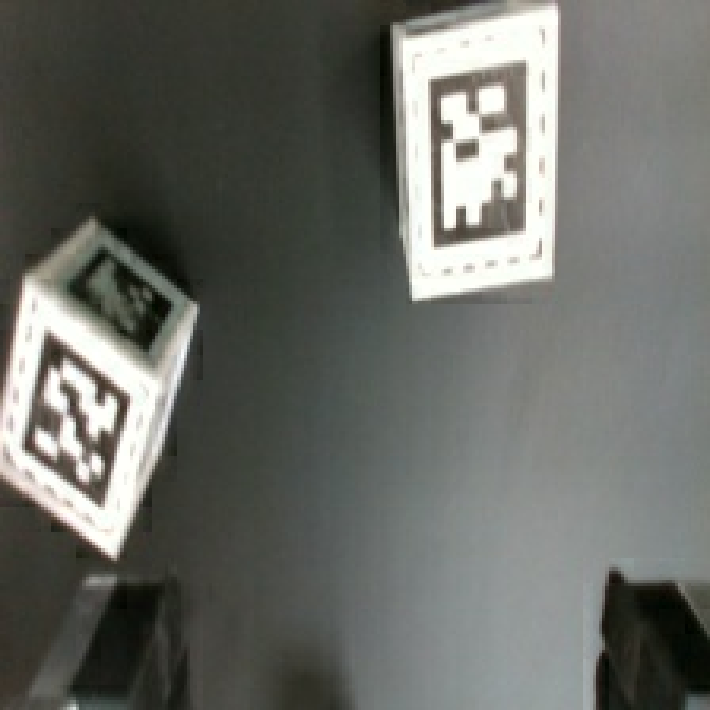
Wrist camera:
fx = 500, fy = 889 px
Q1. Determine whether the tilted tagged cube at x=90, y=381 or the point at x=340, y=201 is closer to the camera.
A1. the tilted tagged cube at x=90, y=381

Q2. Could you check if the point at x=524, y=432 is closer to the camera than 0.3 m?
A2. yep

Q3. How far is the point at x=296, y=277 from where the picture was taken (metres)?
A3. 0.140 m

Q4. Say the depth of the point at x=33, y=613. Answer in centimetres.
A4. 16.3 cm

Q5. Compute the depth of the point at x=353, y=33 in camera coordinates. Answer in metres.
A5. 0.127 m

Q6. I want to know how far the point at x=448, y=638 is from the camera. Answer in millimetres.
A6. 168 mm

